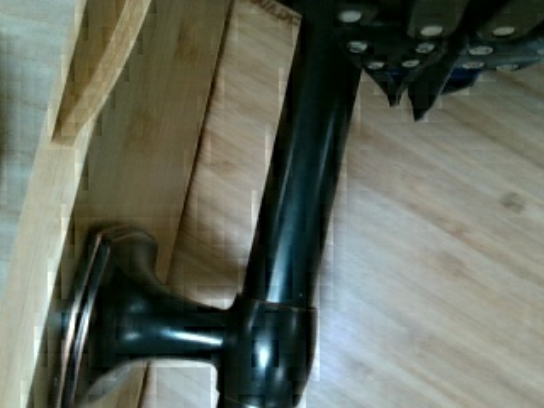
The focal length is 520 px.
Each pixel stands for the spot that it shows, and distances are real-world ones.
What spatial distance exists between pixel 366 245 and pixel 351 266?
0.43 inches

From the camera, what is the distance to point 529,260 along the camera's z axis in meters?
0.21

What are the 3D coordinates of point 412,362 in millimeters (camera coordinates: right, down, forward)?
(58, 66, 216)

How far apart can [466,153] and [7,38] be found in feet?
0.68

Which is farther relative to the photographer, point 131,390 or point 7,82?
point 7,82

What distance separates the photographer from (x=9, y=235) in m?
0.23

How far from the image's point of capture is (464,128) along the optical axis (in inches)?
8.66

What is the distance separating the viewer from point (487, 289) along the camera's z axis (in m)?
0.21

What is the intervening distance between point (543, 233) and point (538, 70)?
0.230 ft

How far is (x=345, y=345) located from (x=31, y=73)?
0.18m

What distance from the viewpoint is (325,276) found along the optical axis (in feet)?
0.73

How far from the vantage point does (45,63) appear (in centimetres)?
23.7

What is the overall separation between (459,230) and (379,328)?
0.05m

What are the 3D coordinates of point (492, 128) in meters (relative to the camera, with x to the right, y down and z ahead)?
(0.094, -0.032, 0.219)

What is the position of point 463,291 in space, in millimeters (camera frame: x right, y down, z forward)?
(80, 37, 215)

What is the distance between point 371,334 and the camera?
0.22 meters

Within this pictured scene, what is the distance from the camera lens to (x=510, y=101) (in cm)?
21.9

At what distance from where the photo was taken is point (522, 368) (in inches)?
8.31

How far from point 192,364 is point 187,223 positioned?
5.9 centimetres
